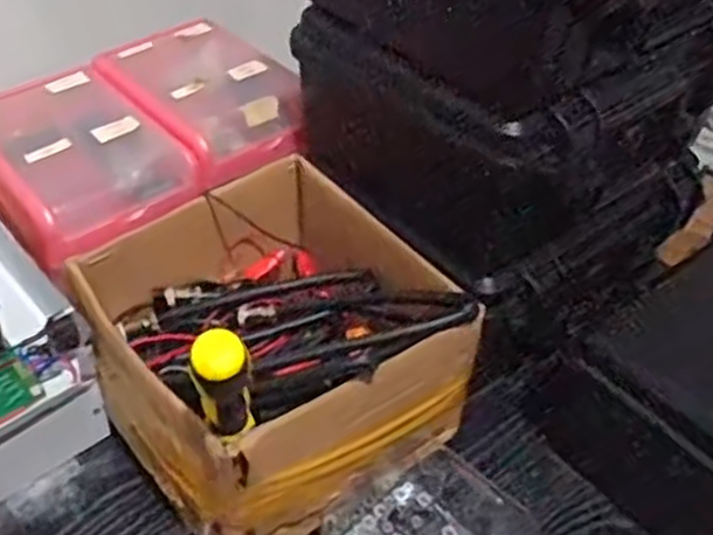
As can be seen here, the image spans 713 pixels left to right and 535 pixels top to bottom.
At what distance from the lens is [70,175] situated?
590 mm

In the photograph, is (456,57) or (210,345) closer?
(210,345)

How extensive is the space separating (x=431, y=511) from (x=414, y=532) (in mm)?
20

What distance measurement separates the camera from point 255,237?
670 mm

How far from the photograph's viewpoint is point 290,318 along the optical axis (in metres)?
0.593

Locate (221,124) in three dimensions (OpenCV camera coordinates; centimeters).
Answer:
(-11.8, -12.5, 70.6)

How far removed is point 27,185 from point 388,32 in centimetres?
27.5

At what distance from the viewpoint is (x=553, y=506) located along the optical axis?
0.586m

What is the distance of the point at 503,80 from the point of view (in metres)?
0.512

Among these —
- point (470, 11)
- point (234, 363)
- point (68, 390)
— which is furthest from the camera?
point (68, 390)

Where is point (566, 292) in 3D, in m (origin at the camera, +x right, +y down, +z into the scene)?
(0.147, 0.017, 0.610)

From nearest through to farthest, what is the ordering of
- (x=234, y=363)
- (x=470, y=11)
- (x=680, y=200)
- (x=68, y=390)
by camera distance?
1. (x=234, y=363)
2. (x=470, y=11)
3. (x=68, y=390)
4. (x=680, y=200)

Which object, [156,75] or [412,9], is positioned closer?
[412,9]

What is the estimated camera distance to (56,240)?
55.9 centimetres

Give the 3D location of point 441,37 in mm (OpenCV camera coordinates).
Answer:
(52, -145, 524)

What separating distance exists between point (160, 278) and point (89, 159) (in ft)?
0.347

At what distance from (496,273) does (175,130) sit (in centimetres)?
27.2

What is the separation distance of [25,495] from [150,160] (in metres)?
0.262

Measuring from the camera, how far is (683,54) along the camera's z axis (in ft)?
1.795

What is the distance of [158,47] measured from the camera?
2.380 ft

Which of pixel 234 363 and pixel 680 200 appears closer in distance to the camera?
pixel 234 363

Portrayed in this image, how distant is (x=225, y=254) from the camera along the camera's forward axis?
2.142 ft

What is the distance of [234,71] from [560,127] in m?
0.290
